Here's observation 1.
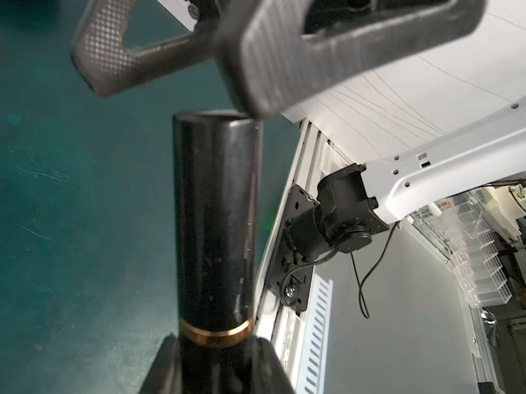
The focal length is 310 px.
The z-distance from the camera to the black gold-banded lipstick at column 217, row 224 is 67 mm.
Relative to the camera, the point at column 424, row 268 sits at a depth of 765 mm.
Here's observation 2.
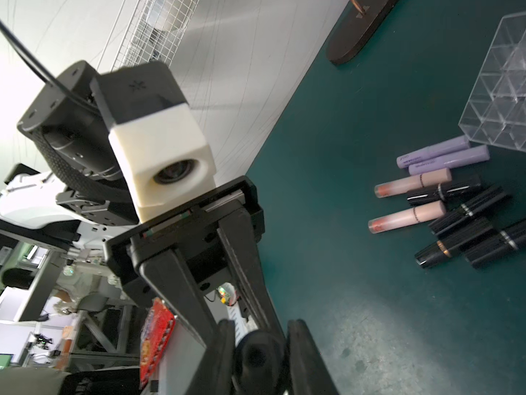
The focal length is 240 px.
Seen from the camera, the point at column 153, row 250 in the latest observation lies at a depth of 132 mm.
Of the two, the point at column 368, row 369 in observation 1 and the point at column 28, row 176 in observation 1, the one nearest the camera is the point at column 28, row 176 in observation 1.
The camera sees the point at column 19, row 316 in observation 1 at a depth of 237 mm.
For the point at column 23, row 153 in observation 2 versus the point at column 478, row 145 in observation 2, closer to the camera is the point at column 478, row 145 in observation 2.
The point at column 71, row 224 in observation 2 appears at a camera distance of 390 mm.
